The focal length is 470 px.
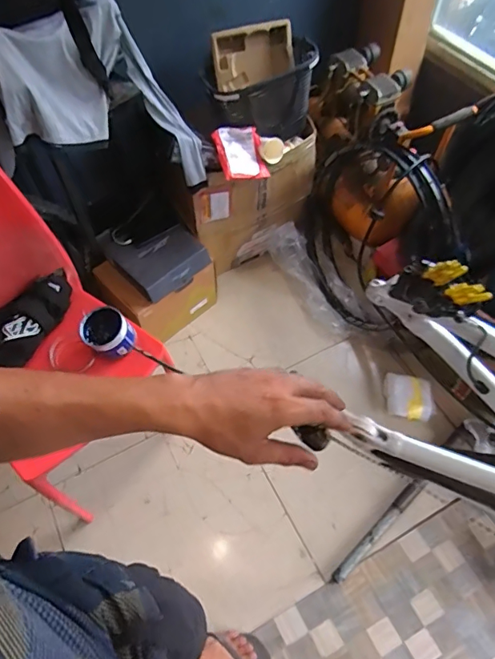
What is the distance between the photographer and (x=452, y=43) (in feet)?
5.245

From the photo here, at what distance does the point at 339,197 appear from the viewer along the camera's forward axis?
1.694m

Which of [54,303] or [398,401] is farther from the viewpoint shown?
[398,401]

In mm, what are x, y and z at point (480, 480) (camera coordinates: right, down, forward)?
(234, 152, 479)

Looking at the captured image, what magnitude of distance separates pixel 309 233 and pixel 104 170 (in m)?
0.795

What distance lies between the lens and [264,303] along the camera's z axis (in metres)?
1.753

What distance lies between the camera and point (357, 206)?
164.4 centimetres

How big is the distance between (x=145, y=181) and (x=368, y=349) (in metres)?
0.953

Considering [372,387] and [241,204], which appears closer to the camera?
[241,204]

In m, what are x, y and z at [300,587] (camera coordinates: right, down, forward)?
(0.141, 0.684, 1.259)

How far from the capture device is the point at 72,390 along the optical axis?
398mm

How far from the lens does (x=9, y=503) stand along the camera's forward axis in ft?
4.430

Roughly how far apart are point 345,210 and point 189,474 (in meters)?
1.039

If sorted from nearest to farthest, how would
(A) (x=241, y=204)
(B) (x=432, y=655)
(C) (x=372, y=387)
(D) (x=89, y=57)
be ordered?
(D) (x=89, y=57) < (B) (x=432, y=655) < (A) (x=241, y=204) < (C) (x=372, y=387)

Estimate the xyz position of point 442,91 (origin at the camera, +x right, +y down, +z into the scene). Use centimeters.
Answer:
(71.5, -87.2, 172.0)

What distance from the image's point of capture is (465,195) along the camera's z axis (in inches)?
57.91

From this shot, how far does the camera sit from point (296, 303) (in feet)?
5.693

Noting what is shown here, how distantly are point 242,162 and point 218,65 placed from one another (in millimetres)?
313

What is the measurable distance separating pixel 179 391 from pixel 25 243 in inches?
35.95

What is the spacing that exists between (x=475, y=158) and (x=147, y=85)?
3.160ft

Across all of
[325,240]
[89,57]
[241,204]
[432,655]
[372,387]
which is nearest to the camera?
[89,57]

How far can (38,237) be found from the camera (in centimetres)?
114.3

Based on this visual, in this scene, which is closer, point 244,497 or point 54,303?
point 54,303
